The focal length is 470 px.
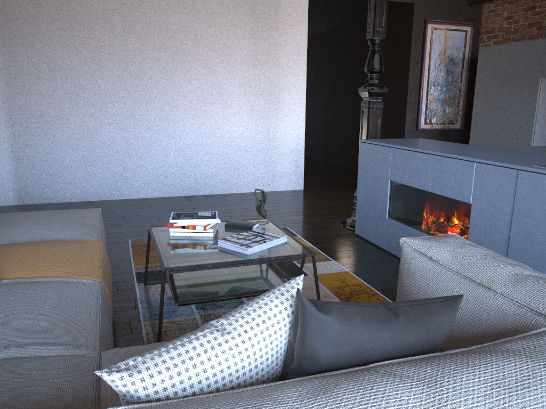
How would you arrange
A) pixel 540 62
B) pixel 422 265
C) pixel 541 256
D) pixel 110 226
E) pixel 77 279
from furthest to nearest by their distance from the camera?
pixel 540 62 > pixel 110 226 > pixel 541 256 > pixel 77 279 > pixel 422 265

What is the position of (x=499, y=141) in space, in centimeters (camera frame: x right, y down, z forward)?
(264, -77, 552)

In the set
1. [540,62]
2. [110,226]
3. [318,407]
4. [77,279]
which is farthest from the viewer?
[540,62]

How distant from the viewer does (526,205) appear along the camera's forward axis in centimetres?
243

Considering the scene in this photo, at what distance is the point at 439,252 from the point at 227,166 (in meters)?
4.41

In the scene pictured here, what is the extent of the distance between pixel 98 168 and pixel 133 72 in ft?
3.75

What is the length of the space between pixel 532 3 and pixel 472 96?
139 cm

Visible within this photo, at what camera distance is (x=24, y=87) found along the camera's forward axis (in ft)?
16.3

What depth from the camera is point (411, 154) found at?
10.9ft

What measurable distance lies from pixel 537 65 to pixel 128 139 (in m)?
4.51

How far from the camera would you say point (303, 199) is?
564 cm

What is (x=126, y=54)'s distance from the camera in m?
5.22

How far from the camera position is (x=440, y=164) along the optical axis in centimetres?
304

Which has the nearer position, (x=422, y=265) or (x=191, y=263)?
(x=422, y=265)

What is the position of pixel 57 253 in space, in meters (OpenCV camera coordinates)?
(-1.07, 0.23, 2.35)

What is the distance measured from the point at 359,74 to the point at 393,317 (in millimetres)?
7126

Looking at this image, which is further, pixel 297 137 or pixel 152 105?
pixel 297 137

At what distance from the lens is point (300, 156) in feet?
20.2

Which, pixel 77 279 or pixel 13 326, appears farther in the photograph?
pixel 77 279

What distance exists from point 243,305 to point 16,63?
4953 millimetres

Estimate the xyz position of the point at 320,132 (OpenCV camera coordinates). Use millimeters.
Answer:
(921, -1470, 9229)

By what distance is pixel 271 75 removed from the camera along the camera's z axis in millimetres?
5793

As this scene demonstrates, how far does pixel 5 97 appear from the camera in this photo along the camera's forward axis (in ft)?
16.2
